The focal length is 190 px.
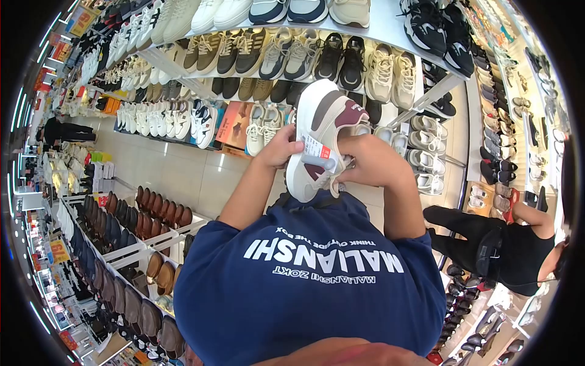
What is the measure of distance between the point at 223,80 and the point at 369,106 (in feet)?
2.985

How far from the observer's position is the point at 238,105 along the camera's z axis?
3.746 ft

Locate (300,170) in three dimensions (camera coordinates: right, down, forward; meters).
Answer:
(0.021, -0.020, 0.369)

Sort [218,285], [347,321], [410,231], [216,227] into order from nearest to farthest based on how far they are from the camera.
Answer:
[347,321] → [218,285] → [410,231] → [216,227]

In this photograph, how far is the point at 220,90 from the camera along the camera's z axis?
1.051 metres

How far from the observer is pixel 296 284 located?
0.645 feet

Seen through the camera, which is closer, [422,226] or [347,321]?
[347,321]

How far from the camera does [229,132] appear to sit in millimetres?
1147

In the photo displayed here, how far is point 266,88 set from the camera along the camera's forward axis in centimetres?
101.3

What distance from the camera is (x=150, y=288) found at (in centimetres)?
81.9

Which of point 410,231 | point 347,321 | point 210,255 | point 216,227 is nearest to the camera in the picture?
point 347,321

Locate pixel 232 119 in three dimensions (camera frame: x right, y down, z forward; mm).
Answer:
(-381, -409, 1145)

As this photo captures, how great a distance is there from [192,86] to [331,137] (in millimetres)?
1077

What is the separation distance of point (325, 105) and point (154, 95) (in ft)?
5.214

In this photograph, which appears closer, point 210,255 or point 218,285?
point 218,285

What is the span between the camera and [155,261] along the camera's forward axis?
73.0cm

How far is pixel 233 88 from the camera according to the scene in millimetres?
1057

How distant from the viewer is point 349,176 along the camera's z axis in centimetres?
30.8

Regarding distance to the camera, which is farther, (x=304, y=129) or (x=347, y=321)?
(x=304, y=129)

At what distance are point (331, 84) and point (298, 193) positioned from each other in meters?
0.230

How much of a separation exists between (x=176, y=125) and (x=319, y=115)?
115.4cm

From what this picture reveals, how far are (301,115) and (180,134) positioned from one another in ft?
3.661

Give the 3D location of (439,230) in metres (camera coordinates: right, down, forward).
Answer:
(1.594, 0.530, 1.487)
